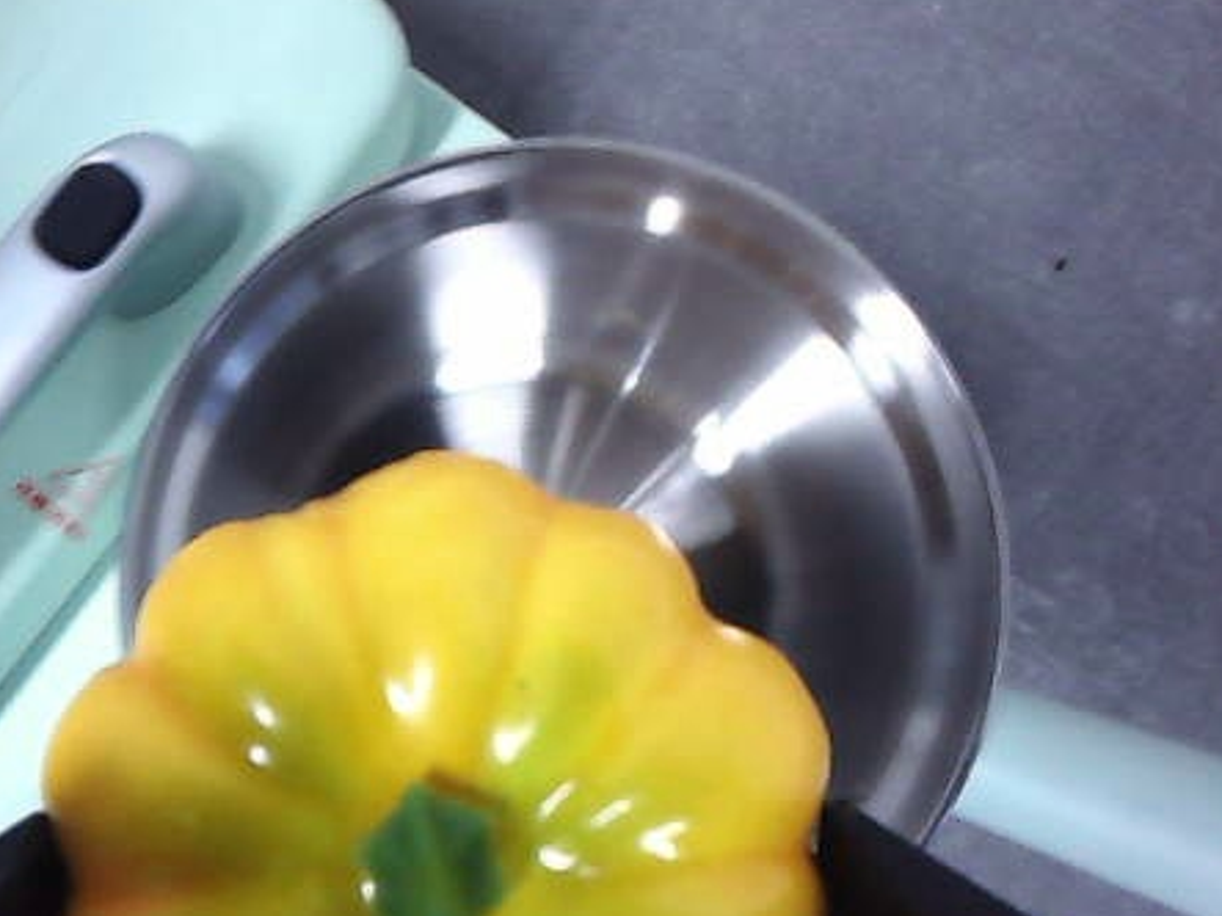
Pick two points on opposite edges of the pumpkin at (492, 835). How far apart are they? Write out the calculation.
Actual span ≈ 6.6 cm
Edge pixels: (62, 835), (809, 835)
Span in the image = 809 - 62 = 747 px
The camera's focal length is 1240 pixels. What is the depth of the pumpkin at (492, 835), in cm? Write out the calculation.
Depth = focal length · actual span / span in the image = 1240 · 6.6 / 747 = 11.0 cm
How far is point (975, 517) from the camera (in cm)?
21.6
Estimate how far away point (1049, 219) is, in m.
0.372
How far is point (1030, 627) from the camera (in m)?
0.359
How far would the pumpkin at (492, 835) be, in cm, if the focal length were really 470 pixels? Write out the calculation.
Depth = focal length · actual span / span in the image = 470 · 6.6 / 747 = 4.2 cm
